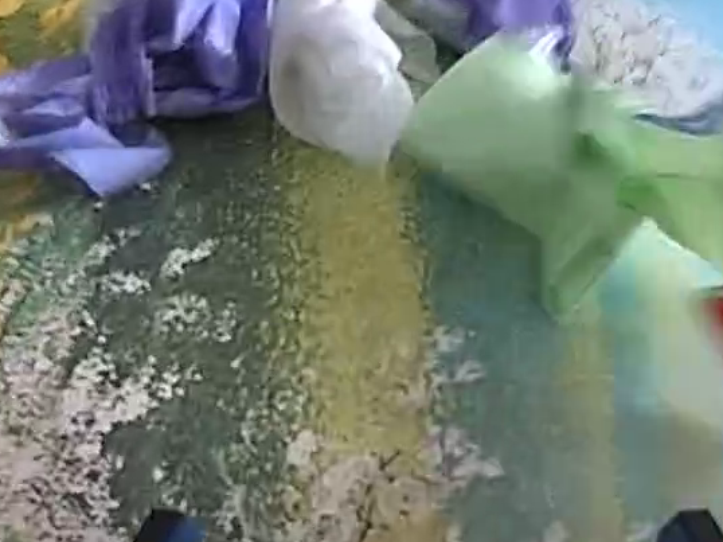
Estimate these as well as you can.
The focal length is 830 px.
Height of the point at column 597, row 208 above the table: 2.1 cm.
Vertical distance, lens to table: 15.1 cm.
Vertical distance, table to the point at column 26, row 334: 0.0 cm.
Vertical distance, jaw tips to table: 2.9 cm.
